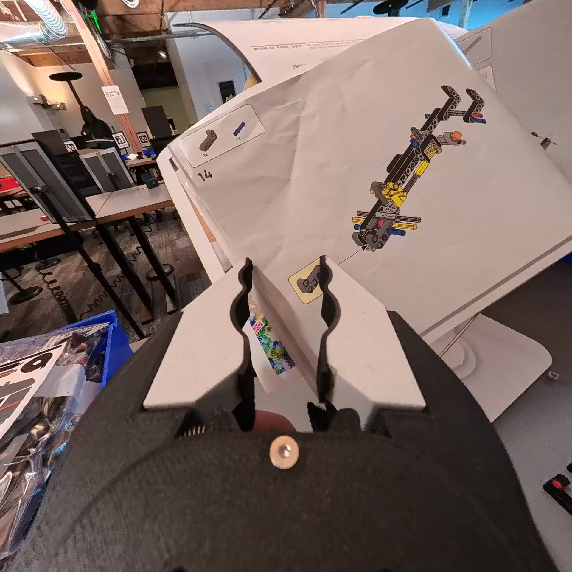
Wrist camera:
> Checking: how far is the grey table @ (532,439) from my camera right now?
23.4cm
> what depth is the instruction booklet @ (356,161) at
16.0cm
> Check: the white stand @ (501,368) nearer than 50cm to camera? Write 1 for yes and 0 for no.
1
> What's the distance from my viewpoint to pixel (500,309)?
37.0cm
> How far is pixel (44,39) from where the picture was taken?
403.2cm
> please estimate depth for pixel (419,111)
16.7cm
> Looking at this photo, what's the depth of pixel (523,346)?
31.0cm
